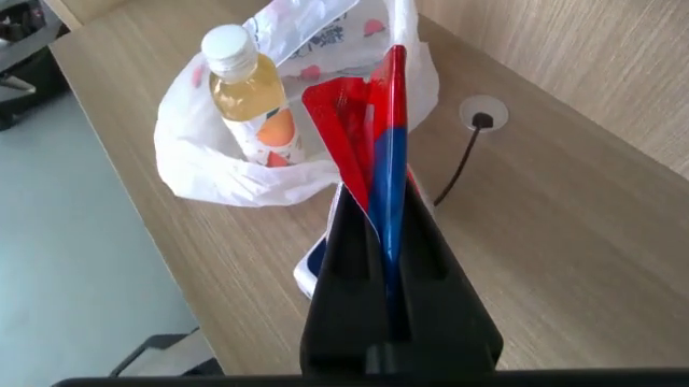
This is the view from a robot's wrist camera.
> Need depth of pixel (508, 360) from the camera. [centimetres]
~30.2 cm
> Given pixel (153, 216) and pixel (43, 92), return the one farther from the camera.
Pixel (43, 92)
> I'd like to know the distance between pixel (659, 362) and pixel (508, 360). [centimetres]
~12.2 cm
> Using depth, how far is pixel (43, 92) from pixel (510, 192) (centimetres)?
~195.2 cm
> From the camera, how far is pixel (59, 311) (centimetres)?
~109.7 cm
